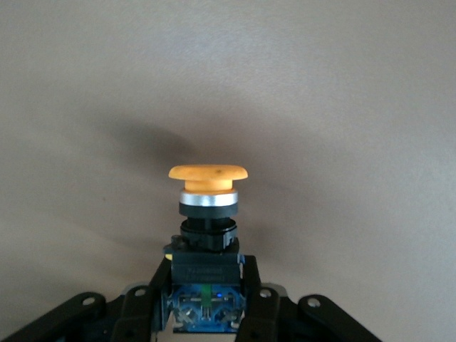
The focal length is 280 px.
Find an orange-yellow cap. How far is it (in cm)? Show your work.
Position in the image: (203, 179)
Edges: (208, 164), (208, 192)
Apparent span = 192 - 164 = 28 px
Real span ≈ 1.3 cm
Distance = focal length * real span / apparent span = 280 * 1.3 / 28 = 13.0 cm
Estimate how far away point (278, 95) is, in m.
0.16
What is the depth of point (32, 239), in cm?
18.6
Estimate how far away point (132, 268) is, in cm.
19.4
